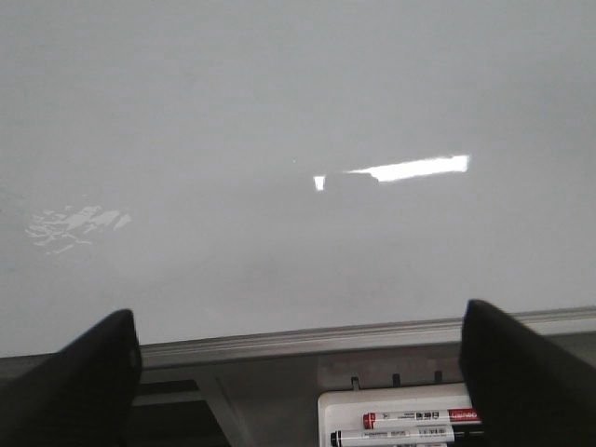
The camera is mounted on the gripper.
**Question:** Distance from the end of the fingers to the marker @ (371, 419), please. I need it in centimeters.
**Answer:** about 37 cm

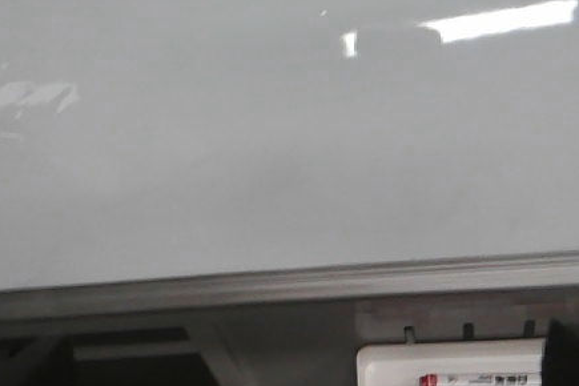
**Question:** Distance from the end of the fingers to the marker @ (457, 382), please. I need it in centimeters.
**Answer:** about 35 cm

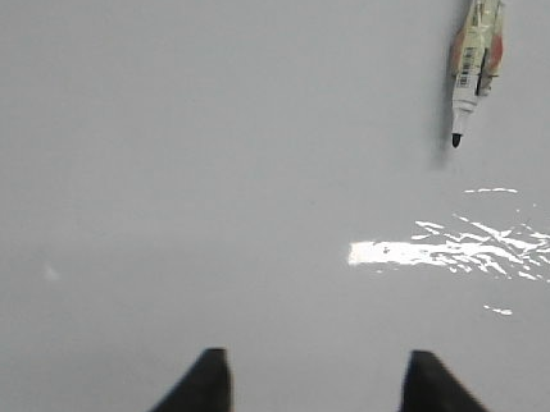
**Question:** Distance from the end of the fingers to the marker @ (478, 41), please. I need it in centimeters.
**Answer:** about 29 cm

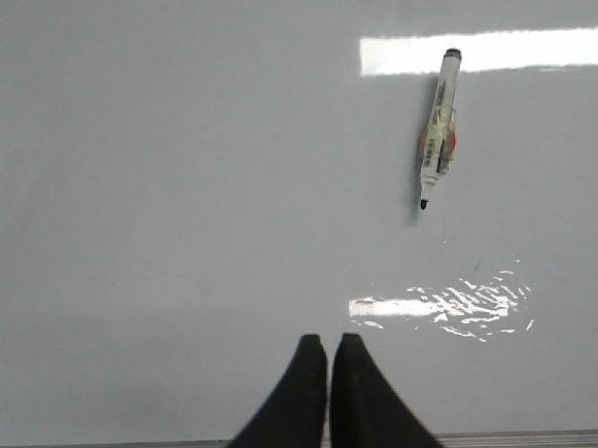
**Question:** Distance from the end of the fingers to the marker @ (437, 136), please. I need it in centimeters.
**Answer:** about 32 cm

